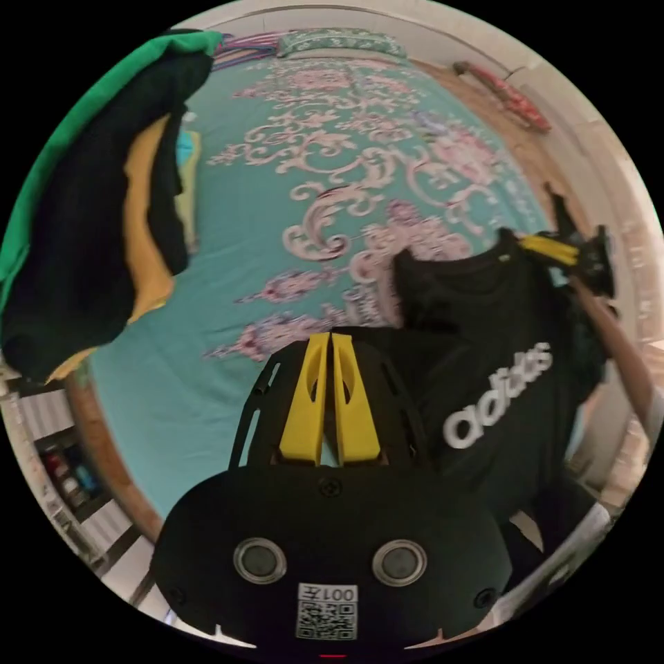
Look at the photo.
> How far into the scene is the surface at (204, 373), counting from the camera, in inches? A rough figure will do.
9 in
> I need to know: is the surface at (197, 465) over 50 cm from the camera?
Nope
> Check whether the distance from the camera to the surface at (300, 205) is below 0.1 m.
Nope
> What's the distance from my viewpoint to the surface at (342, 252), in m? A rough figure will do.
0.23 m
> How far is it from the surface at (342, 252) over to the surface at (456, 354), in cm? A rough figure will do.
19 cm
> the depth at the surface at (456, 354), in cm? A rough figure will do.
22 cm
